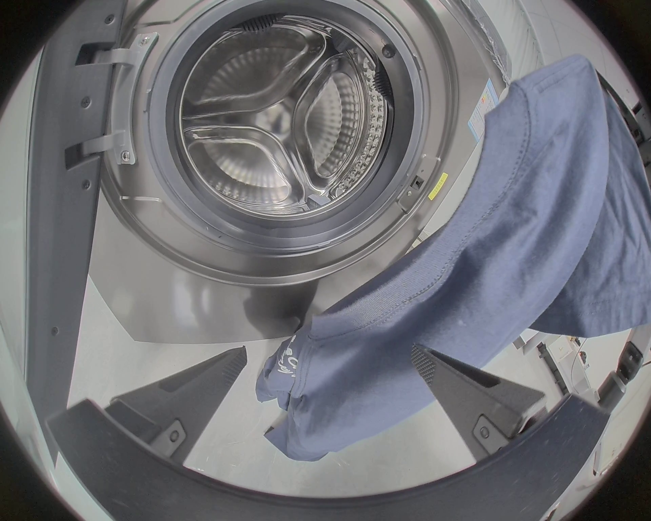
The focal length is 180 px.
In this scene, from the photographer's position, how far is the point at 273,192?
0.465m

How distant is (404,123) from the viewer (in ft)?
0.622

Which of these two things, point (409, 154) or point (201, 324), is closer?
point (409, 154)

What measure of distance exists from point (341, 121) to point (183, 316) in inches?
23.00

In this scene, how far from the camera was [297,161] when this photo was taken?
432mm

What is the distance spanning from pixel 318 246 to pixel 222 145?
0.351m

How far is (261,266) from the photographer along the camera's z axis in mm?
248

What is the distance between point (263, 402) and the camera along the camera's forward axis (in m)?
0.305

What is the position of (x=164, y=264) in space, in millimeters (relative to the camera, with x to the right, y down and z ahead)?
(-208, 7, 178)

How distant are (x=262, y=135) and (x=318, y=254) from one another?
332 mm

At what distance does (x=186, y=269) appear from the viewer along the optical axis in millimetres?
196

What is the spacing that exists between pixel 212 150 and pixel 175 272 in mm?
317

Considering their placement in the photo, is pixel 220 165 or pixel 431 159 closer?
pixel 431 159

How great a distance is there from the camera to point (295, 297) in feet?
1.070

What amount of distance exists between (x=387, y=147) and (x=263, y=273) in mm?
275

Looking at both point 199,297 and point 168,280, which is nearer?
point 168,280

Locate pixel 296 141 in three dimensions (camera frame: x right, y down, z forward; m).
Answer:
(-0.074, -0.298, 0.391)

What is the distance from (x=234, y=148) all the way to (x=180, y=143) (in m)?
0.250

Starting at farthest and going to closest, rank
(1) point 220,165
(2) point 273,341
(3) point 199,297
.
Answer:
(2) point 273,341 → (1) point 220,165 → (3) point 199,297

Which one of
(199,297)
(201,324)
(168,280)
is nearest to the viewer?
(168,280)

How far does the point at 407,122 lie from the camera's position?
0.608 ft

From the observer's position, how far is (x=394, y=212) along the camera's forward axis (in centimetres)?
27.7

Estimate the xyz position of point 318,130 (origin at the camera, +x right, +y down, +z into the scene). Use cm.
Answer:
(-1.9, -34.2, 40.0)
